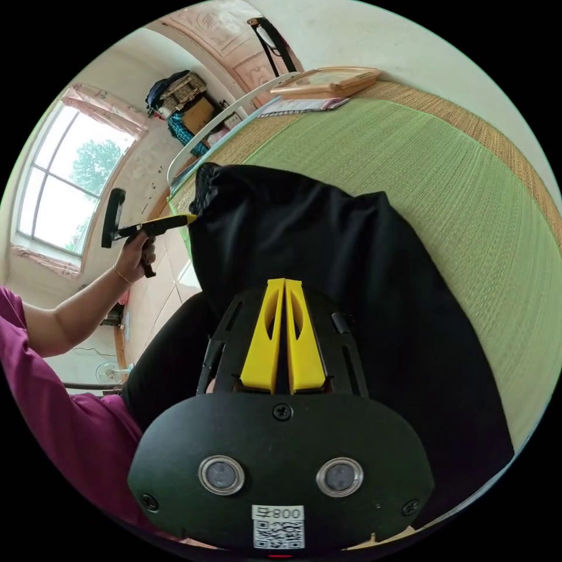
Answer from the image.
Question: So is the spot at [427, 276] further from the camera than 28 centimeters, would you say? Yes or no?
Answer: No

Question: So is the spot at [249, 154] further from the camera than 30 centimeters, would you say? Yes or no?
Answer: Yes

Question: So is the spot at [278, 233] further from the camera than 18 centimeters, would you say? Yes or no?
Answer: Yes

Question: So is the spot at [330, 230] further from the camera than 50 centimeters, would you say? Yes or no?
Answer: No

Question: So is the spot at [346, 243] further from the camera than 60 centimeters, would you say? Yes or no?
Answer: No

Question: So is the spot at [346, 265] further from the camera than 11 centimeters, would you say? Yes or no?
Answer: Yes

